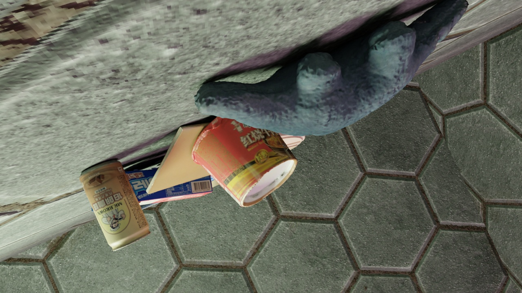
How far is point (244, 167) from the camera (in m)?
0.517
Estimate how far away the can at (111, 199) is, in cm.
52.3
